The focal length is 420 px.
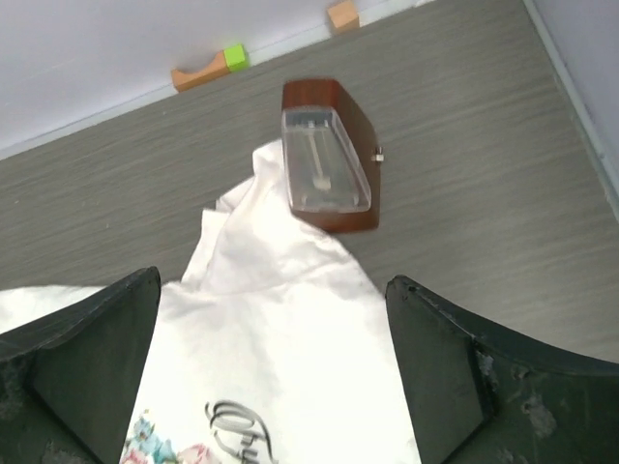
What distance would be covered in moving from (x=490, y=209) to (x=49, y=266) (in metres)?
0.53

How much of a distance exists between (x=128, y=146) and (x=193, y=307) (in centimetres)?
23.3

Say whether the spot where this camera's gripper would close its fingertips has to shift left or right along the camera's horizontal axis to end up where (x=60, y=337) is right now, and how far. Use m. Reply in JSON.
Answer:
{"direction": "left", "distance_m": 0.037}

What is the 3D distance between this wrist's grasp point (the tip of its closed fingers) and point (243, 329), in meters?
0.33

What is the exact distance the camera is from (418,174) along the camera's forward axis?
464 mm

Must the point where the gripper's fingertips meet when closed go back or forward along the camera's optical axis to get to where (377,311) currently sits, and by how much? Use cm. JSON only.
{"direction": "forward", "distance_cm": 28.7}

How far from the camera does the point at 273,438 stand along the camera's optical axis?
1.415ft

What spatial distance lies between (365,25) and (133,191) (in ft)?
1.15

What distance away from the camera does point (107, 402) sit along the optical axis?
0.10 m

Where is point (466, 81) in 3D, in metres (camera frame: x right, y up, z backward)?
(0.174, 0.167, -0.478)

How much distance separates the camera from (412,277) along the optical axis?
0.44 m

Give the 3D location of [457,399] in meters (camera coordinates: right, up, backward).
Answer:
(0.032, -0.036, -0.092)

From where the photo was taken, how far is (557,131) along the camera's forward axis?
1.482 ft

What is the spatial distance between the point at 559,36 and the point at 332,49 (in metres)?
0.24

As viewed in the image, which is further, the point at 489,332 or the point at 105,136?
the point at 105,136

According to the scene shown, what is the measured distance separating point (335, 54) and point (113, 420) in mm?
489

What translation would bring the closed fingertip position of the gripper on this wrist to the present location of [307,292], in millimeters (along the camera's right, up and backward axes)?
(11, -46, -288)

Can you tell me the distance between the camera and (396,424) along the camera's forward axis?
41.7cm

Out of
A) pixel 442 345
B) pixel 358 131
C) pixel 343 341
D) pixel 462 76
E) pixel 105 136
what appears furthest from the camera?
pixel 105 136

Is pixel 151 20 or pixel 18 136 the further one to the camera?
pixel 18 136

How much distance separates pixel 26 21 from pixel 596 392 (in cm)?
53.6

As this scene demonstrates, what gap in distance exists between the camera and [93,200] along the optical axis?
52.2 centimetres

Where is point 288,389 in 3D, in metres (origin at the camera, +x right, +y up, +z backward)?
(-0.023, -0.165, -0.438)

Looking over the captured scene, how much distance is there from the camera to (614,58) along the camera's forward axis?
0.40 m

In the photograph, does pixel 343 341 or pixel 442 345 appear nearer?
pixel 442 345

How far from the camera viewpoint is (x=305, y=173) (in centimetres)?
34.9

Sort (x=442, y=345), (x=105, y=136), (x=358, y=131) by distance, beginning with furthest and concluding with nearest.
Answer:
(x=105, y=136) > (x=358, y=131) > (x=442, y=345)
